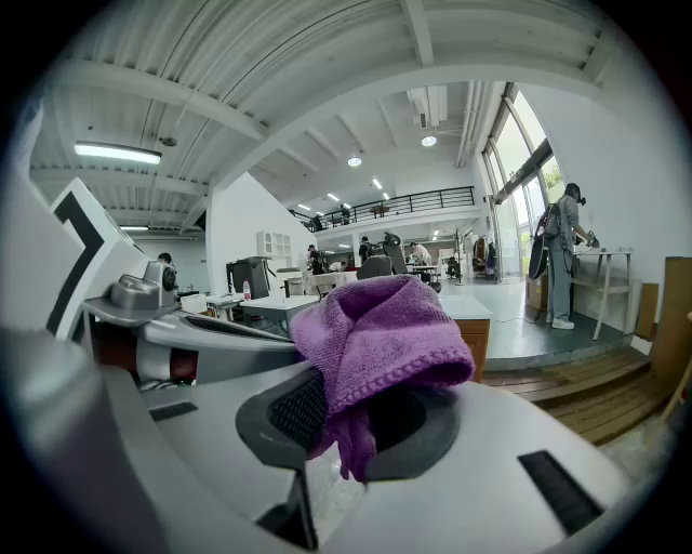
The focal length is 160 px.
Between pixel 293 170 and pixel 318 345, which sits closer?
pixel 318 345

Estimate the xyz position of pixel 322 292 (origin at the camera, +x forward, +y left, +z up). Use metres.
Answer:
(2.460, 0.411, -0.219)

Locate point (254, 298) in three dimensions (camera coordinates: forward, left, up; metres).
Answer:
(2.550, 1.624, -0.338)

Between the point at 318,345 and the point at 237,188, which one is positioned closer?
the point at 318,345

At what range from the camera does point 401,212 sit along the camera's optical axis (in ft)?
21.601

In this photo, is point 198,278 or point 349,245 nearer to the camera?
point 198,278

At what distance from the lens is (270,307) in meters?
1.258

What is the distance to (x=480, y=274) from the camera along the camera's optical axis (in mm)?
4859

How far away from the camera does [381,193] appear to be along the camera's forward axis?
22.312 feet

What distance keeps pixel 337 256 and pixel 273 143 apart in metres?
6.295

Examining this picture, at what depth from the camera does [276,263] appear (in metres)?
4.314

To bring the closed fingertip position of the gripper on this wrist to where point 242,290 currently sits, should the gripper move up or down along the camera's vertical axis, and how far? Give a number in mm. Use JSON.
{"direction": "down", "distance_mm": 159}

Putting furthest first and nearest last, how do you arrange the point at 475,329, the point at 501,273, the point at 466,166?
the point at 466,166 > the point at 501,273 > the point at 475,329

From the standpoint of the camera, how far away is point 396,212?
6665 millimetres

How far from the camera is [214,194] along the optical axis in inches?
87.45

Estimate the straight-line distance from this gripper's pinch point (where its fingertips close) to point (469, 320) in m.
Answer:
0.805

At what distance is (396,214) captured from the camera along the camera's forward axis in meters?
6.450

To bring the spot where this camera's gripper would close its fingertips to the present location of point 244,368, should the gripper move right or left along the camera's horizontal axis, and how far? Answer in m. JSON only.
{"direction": "left", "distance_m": 0.055}

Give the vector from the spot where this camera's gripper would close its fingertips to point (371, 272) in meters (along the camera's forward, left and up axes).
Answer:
(1.645, -0.242, 0.120)

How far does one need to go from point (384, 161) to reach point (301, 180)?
4.054m

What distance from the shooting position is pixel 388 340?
7.8 centimetres

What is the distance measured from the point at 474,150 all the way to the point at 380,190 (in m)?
4.114

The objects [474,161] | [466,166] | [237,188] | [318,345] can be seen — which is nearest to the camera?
[318,345]

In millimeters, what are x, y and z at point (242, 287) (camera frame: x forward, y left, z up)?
(2546, 1862, -156)

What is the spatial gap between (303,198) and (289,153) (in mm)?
2336

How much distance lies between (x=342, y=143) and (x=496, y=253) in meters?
6.774

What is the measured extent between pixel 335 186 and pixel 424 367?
804.4cm
